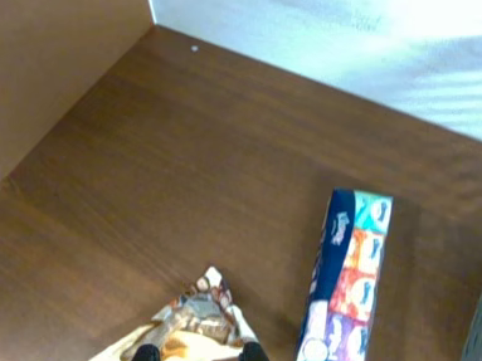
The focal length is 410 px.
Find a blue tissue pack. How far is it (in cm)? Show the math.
Pixel: (344, 303)
Edge pixels: (308, 303), (373, 312)
Size in the image = √((373 − 308)² + (312 − 303)²) = 66 px
Actual size ≈ 7.0 cm
Depth = focal length × actual size / size in the image = 410 × 7.0 / 66 = 43.5 cm
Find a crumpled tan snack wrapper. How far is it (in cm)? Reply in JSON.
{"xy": [183, 328], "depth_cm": 46.0}
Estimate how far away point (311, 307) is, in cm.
45.4
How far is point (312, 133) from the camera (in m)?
0.63
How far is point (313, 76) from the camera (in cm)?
67.5
